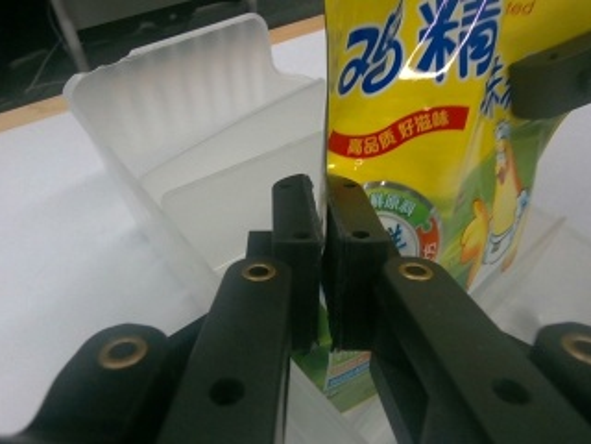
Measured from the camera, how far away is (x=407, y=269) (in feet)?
0.250

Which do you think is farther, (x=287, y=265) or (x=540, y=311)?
(x=540, y=311)

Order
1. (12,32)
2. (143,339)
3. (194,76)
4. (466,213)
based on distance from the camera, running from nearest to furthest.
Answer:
1. (143,339)
2. (466,213)
3. (194,76)
4. (12,32)

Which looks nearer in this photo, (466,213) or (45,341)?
(466,213)

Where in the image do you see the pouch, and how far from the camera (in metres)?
(440, 119), 0.101 metres

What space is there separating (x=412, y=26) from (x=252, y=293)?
0.080 meters

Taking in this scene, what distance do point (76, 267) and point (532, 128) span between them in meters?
0.231

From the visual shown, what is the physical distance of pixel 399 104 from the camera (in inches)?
3.97

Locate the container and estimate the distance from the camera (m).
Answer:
[202, 139], 0.256 m

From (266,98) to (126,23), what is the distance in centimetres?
188.8

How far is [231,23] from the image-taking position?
228 millimetres

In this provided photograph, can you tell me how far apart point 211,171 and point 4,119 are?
22.4 centimetres

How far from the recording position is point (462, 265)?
0.431 feet

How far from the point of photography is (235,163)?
0.903 feet

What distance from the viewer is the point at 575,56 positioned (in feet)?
0.401

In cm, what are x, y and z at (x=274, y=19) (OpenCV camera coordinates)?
(-10.5, -99.5, 196.4)

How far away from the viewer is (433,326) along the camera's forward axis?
0.200 ft

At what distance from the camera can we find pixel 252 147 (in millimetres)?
277

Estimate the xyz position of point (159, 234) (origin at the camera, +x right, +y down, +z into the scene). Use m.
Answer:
(-0.076, 0.007, 0.224)
